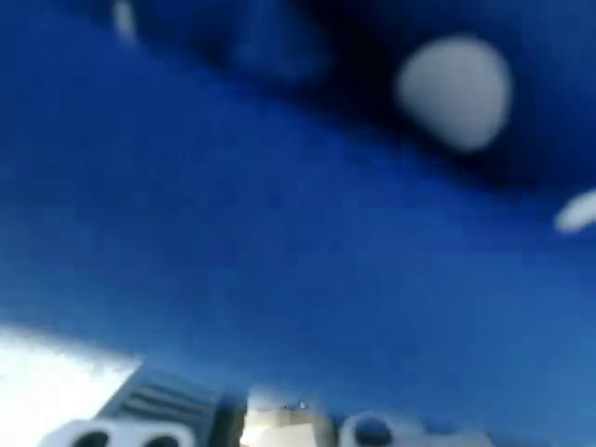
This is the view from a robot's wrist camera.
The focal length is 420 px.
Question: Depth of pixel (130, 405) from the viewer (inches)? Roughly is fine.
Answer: About 3 in

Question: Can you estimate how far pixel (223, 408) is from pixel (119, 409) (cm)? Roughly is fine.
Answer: About 2 cm

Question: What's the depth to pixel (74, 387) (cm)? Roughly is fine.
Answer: About 16 cm

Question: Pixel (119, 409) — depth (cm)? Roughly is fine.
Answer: About 8 cm

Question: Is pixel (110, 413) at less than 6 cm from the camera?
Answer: No

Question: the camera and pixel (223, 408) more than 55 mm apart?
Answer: Yes

